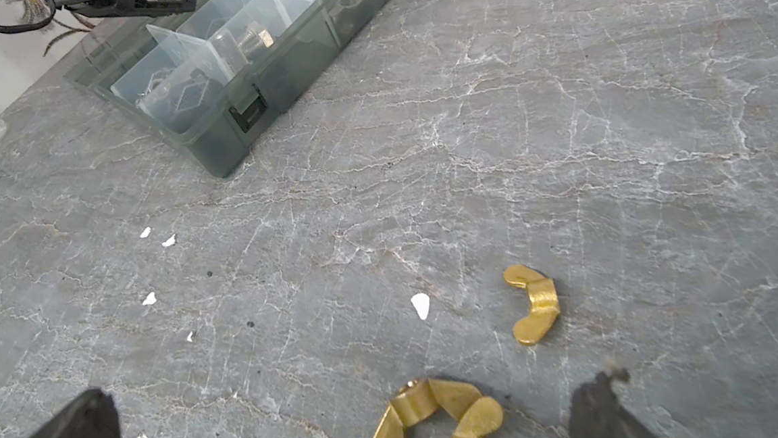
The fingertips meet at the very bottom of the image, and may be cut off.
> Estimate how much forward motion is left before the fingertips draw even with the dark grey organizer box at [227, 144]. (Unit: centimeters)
24.2 centimeters.
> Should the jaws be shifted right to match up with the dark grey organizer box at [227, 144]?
No.
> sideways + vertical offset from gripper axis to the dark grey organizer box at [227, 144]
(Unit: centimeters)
Left 7.9 centimeters; down 5.3 centimeters.
